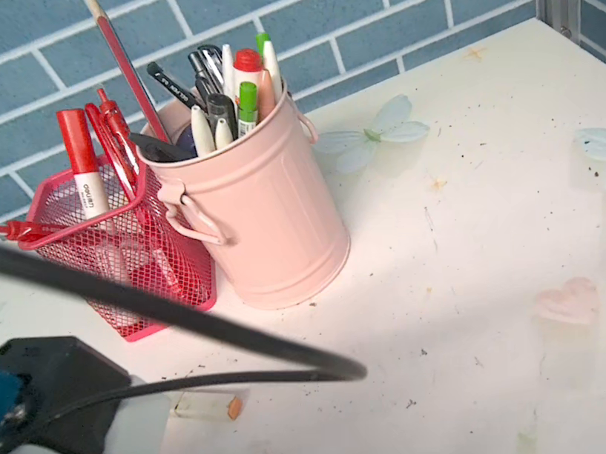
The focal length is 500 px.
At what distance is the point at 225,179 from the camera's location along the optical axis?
29.7 cm

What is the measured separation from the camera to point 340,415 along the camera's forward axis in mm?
277

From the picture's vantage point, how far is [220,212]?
0.311 m

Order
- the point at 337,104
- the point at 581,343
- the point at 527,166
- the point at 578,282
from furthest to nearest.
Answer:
the point at 337,104, the point at 527,166, the point at 578,282, the point at 581,343

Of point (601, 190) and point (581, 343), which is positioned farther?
point (601, 190)

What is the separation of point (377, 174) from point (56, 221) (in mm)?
237

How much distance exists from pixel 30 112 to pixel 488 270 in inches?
18.18

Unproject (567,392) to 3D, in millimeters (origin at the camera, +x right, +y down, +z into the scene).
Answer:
(137, 80, 232)

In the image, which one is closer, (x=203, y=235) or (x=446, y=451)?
(x=446, y=451)

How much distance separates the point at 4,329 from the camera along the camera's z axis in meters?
0.475

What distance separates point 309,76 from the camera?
56.1 centimetres

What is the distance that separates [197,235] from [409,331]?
0.142 m

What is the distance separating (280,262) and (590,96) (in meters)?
0.291

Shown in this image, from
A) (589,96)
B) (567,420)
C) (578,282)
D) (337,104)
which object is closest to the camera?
(567,420)

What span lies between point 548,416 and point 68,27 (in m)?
0.501

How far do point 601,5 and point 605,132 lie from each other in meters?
0.195

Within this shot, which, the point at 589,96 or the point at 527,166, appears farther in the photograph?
the point at 589,96

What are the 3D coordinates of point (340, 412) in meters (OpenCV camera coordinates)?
(0.022, 0.101, 0.279)

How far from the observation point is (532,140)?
1.270 ft

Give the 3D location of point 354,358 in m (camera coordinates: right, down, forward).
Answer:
(0.033, 0.077, 0.302)

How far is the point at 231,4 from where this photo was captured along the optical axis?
51.9 cm

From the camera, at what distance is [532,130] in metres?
0.395

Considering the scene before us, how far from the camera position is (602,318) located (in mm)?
253
